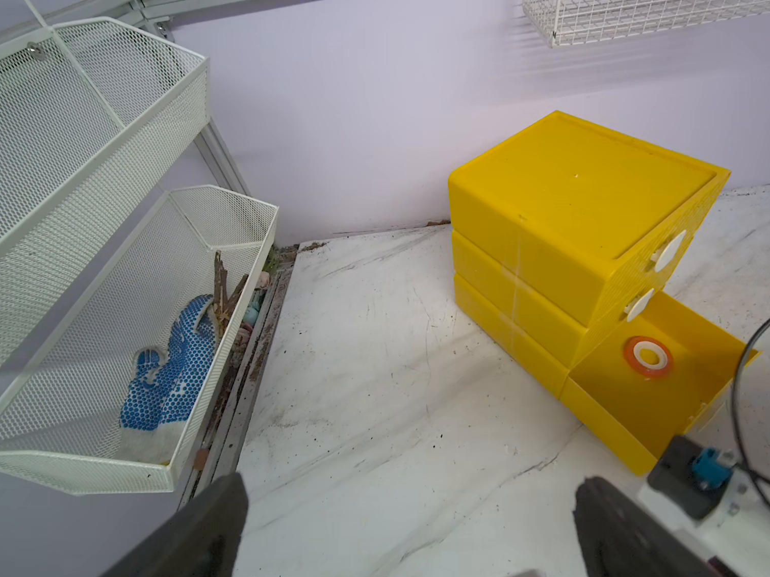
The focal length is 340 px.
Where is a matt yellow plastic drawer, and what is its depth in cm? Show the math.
Position in the image: (577, 202)
Opposite edges: (491, 149), (677, 261)
Size in the image = √((677 − 491)² + (261 − 149)²) = 217 px
Physical size ≈ 22.1 cm
Depth = focal length × physical size ÷ size in the image = 340 × 22.1 ÷ 217 = 34.6 cm
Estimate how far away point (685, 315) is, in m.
0.433
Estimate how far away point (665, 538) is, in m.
0.073
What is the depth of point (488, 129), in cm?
56.4
